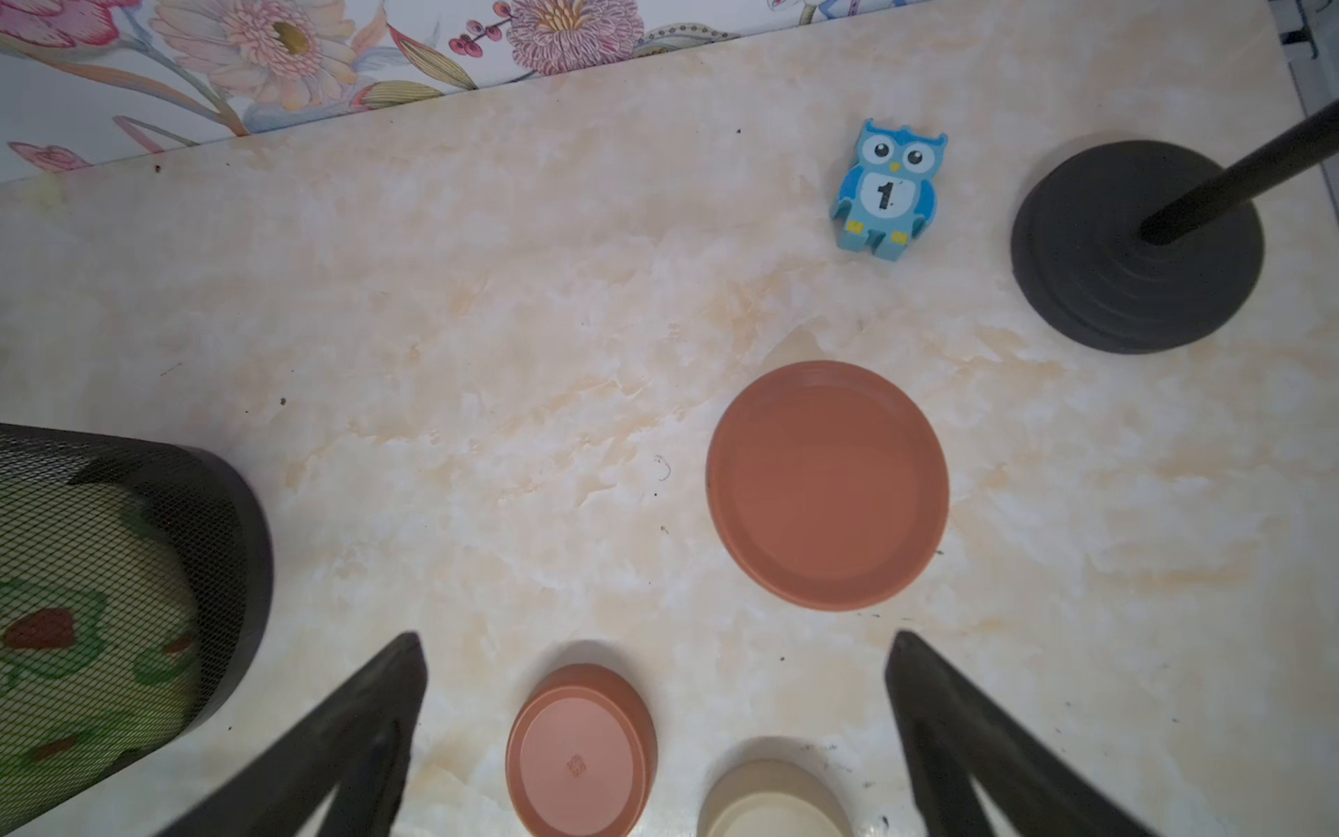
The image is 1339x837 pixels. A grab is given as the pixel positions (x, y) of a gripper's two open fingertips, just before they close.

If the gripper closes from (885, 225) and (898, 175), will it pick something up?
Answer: No

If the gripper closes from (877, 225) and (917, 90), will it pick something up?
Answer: No

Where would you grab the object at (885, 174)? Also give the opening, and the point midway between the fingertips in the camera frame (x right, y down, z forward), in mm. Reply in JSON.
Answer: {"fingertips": [[819, 187], [946, 209]], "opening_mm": 75, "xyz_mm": [140, -116, 287]}

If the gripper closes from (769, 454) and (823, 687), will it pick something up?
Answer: No

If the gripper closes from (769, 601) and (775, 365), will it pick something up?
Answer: Yes

